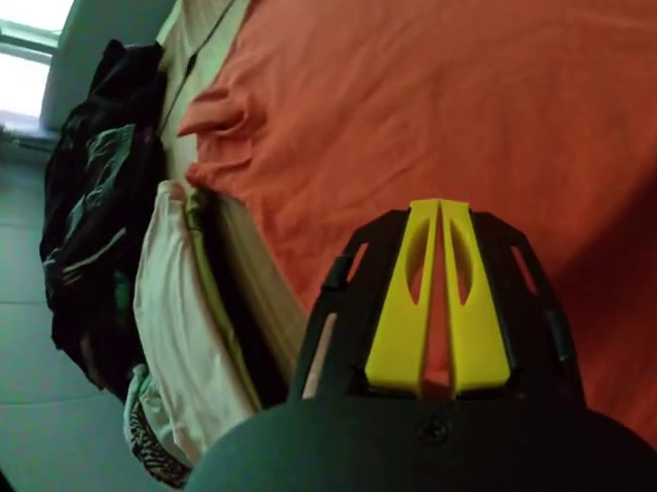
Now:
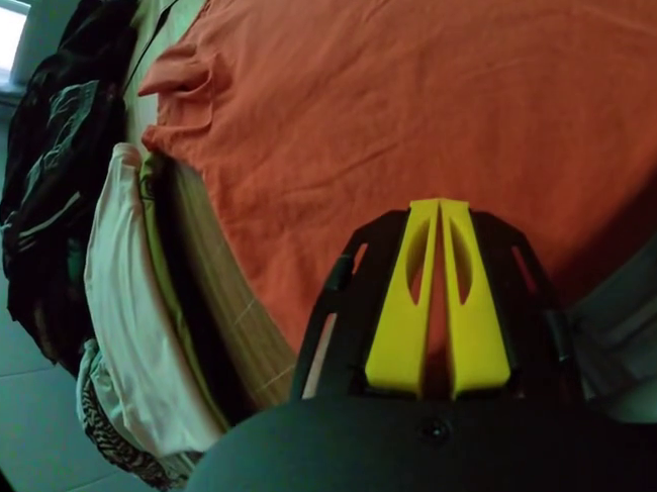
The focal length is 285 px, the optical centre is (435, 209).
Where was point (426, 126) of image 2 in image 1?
[444, 144]
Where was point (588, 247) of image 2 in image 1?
[604, 241]
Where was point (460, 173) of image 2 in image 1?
[478, 183]
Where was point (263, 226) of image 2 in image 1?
[306, 246]
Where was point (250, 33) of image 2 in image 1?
[278, 72]
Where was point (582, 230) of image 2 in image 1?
[596, 226]
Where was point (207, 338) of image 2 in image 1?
[256, 352]
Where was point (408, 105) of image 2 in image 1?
[427, 126]
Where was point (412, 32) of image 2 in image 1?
[424, 59]
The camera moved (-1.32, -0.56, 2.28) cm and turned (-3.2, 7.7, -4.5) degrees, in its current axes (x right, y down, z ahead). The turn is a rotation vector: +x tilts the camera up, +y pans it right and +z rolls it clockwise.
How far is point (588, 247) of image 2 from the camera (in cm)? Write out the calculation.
Same point in image 1: (604, 241)
Lens distortion: too large to triangulate
Estimated depth ≈ 20.1 cm
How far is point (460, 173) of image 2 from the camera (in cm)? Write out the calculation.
Same point in image 1: (478, 183)
Lens distortion: small
Corrected for the turn = (478, 183) rotated by (3.2, -7.7, 4.5) degrees = (442, 169)
Parallax in x = 442 − 460 = -18 px
Pixels from centre = 442 − 435 = 7 px
Depth = (focal length × move right − pixels from centre × move ahead) / parallax = (285 × (-1.32) − 7 × 2.28) / (-18) = (-376.2 − 15.96) / (-18) = -392.16 / (-18) = 21.8 cm
